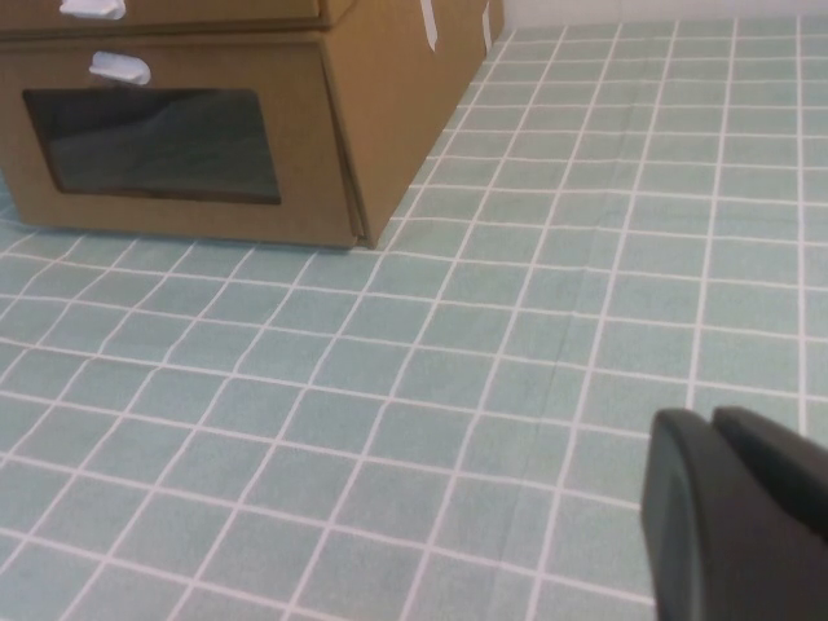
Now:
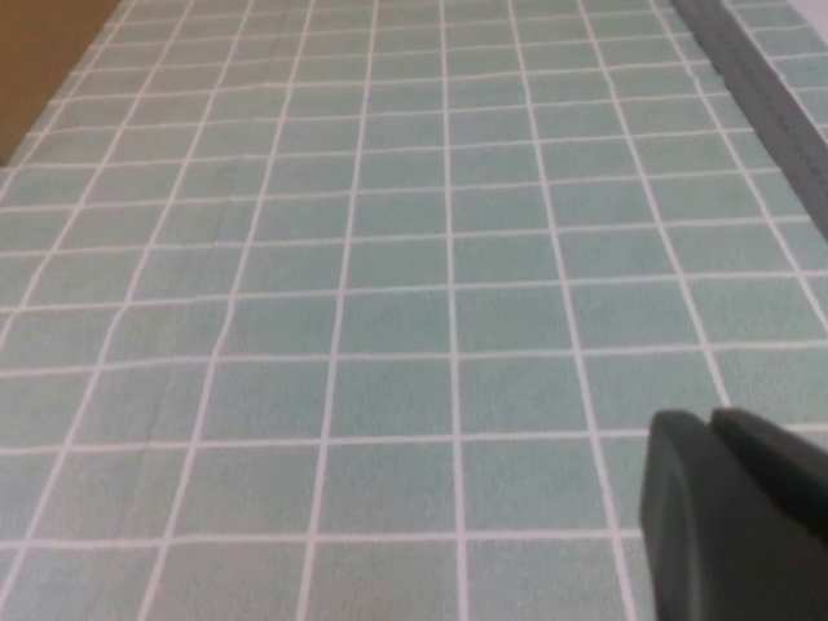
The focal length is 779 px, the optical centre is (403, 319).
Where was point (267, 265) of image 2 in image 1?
[608, 396]
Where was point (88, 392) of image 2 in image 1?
[446, 497]
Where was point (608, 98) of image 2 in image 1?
out of view
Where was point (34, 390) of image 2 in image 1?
[401, 483]
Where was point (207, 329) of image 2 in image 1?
[550, 454]
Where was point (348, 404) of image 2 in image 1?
hidden
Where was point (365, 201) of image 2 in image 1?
[710, 339]
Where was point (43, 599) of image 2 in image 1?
out of view
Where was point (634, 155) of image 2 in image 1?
out of view
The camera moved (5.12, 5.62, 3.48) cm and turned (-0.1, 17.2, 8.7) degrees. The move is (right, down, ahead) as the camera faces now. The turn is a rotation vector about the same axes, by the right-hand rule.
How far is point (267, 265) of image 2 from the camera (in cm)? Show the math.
Match in image 1: (608, 396)
Lens distortion: small
With the camera's turn undone = (608, 396) rotated by (0.1, -17.2, -8.7) degrees = (379, 379)
Shift in y = 379 - 265 = 114 px
Pixels from centre = 379 - 319 = 60 px
Depth = (focal length * move down - pixels from centre * move ahead) / shift = (779 * 5.62 - 60 * 3.48) / 114 = (4377.98 - 208.8) / 114 = 4169.18 / 114 = 36.6 cm
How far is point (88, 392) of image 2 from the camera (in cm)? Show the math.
Match in image 1: (446, 497)
Lens distortion: small
With the camera's turn undone = (446, 497) rotated by (0.1, -17.2, -8.7) degrees = (237, 509)
Shift in x = 237 - 88 = 149 px
Pixels from centre = 237 - 403 = -166 px
Depth = (focal length * move right - pixels from centre * move ahead) / shift = (779 * 5.12 - (-166) * 3.48) / 149 = (3988.48 - (-577.68)) / 149 = 4566.16 / 149 = 30.6 cm
